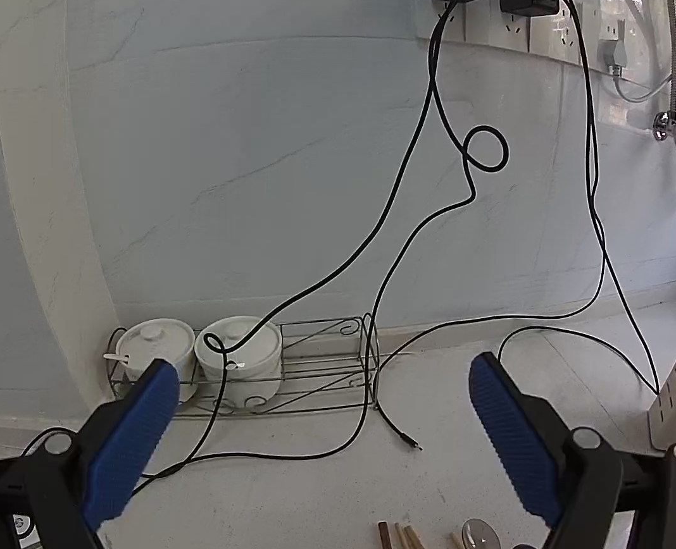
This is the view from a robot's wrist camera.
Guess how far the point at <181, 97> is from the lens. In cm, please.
around 35.1 cm
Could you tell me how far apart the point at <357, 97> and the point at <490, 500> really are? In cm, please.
around 43.5 cm
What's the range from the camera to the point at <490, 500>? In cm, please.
around 31.8 cm
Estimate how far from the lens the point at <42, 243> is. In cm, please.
around 28.6 cm
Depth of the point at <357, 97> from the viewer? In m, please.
around 0.378 m
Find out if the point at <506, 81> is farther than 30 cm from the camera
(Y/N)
Y
